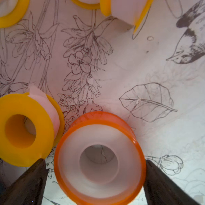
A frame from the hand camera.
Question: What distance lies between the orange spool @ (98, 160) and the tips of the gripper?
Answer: 1.7 cm

